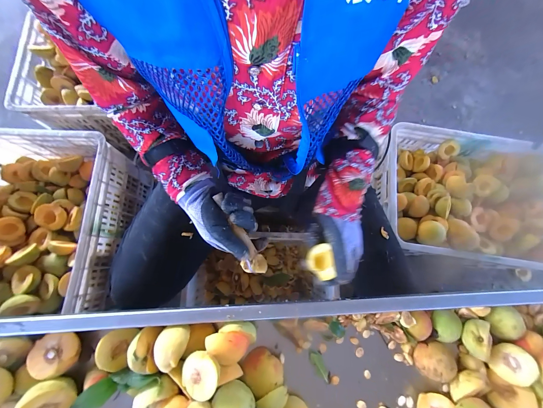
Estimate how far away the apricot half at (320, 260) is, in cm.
36.8
